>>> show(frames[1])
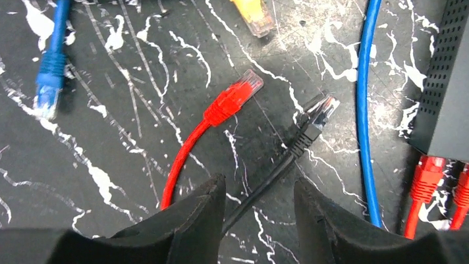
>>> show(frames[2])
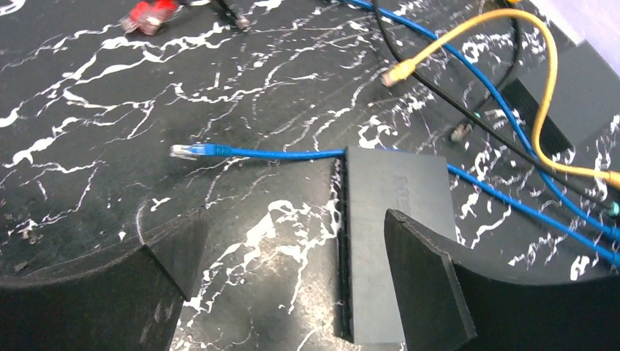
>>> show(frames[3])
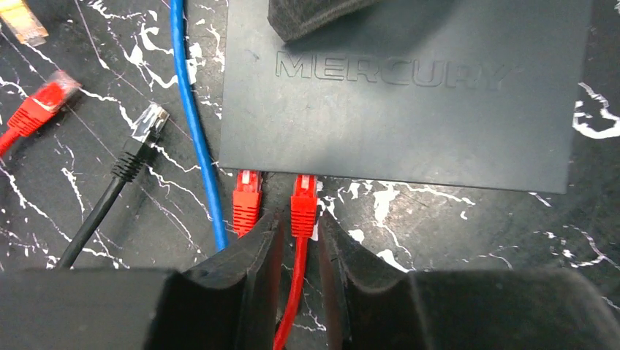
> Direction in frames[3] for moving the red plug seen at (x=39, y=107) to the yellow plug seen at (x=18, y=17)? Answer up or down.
Up.
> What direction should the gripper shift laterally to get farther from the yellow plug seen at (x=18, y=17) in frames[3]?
Right.
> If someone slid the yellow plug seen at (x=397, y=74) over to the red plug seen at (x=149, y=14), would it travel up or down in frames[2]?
Up.
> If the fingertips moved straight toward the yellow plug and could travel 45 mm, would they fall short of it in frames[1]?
Yes.
